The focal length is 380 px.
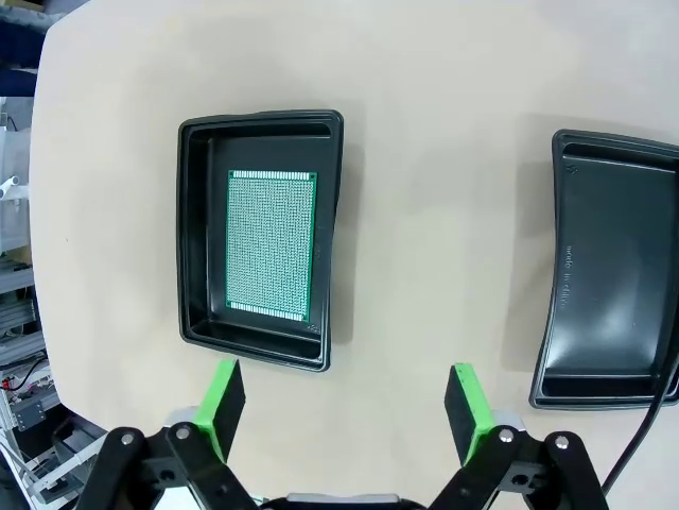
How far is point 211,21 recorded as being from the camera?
0.950ft

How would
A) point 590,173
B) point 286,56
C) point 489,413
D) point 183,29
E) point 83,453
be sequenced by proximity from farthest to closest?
point 83,453 → point 183,29 → point 286,56 → point 590,173 → point 489,413

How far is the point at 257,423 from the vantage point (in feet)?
1.12

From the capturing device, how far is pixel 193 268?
309 millimetres

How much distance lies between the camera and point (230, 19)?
0.28 metres

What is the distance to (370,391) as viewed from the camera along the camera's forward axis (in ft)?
0.99

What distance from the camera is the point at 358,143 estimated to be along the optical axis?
272mm

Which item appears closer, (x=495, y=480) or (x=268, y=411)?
(x=495, y=480)

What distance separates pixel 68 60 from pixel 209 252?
1.167 ft

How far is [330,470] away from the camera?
1.073 feet

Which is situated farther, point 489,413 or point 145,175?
point 145,175

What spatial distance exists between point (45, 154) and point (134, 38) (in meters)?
0.21

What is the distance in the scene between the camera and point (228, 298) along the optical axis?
1.065 ft

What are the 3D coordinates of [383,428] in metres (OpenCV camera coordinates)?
(0.038, 0.141, 0.304)

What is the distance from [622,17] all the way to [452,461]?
1.308ft

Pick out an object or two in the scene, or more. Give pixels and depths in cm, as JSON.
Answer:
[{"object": "green board", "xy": [271, 244], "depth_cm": 30.4}]

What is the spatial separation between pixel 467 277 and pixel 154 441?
0.753 feet

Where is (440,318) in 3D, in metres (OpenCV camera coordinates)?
(0.076, 0.040, 0.275)
